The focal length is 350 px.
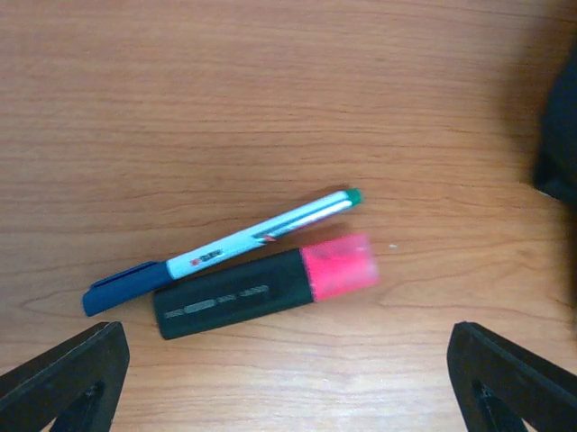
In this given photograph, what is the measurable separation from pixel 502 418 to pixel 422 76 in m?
0.173

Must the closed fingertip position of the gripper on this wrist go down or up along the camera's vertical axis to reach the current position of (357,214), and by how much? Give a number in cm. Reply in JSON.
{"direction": "up", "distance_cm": 3.6}

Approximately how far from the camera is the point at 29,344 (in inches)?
6.43

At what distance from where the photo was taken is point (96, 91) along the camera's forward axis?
179 mm

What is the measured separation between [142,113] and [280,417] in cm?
16.7

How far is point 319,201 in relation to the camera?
0.570 ft

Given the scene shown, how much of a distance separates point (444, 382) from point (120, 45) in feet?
0.796

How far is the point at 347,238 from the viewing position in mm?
168

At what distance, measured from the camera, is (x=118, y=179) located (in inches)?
6.90

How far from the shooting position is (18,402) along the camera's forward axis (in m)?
0.063

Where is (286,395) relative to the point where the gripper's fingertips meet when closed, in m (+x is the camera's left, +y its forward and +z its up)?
(0.000, 0.076, -0.053)

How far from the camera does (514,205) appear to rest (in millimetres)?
192

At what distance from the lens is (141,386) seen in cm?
16.6

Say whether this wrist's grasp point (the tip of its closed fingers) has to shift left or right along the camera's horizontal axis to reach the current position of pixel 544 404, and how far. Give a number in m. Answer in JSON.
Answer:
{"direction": "right", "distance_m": 0.047}

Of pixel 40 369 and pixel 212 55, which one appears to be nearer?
pixel 40 369

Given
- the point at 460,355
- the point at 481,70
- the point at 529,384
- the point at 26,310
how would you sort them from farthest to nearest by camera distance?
the point at 481,70, the point at 26,310, the point at 460,355, the point at 529,384

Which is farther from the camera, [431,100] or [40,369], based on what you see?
[431,100]

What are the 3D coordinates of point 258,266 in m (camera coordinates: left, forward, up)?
(0.012, 0.163, -0.023)

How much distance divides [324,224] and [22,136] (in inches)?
6.16

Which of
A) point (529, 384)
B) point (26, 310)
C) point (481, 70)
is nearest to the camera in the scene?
point (529, 384)

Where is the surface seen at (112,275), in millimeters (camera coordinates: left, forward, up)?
(82, 167, -28)

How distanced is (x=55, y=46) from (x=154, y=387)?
178 millimetres

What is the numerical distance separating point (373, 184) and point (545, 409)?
13.4cm

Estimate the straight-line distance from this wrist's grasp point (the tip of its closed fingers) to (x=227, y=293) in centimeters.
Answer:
7.0

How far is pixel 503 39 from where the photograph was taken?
0.203 metres

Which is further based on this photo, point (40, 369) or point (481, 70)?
point (481, 70)

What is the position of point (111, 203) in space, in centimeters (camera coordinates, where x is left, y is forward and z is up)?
(8.6, 17.4, 0.7)
